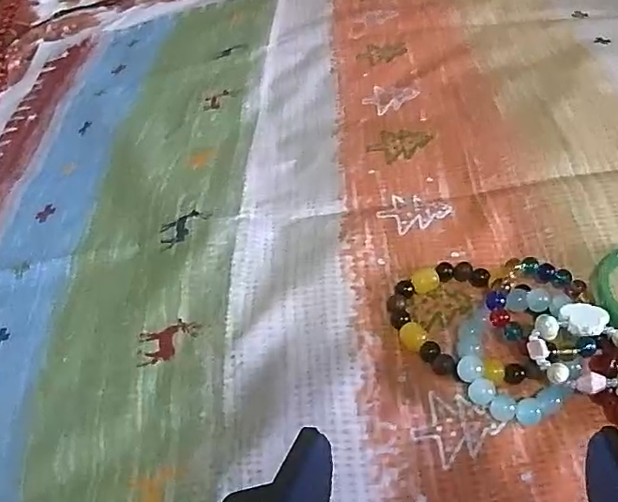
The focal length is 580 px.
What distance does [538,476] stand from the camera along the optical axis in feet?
0.68

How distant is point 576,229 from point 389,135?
149 millimetres

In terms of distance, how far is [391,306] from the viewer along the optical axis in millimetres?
282

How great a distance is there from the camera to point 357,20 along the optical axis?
52.9 centimetres

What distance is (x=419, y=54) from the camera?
461 mm

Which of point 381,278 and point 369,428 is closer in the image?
point 369,428

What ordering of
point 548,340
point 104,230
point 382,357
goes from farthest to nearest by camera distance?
point 104,230, point 382,357, point 548,340

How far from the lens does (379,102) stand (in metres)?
0.42

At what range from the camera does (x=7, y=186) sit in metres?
0.47

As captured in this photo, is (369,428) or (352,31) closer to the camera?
(369,428)

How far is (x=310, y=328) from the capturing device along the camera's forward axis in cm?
28.5

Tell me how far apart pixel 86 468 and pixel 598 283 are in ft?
0.89

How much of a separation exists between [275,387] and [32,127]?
1.415 ft

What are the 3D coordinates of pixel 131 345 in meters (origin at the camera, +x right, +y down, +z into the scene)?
(-0.099, 0.049, 0.304)

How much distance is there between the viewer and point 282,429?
248mm

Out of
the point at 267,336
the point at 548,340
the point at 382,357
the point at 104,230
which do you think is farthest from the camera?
the point at 104,230

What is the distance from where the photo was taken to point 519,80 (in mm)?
406

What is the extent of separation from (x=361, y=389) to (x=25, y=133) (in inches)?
18.11

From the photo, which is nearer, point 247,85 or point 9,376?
point 9,376

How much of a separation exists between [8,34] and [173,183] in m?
0.60

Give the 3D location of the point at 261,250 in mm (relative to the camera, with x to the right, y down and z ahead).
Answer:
(-28, -1, 332)

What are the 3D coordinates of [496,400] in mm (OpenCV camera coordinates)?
(79, 64, 230)

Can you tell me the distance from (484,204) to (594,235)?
0.07 metres
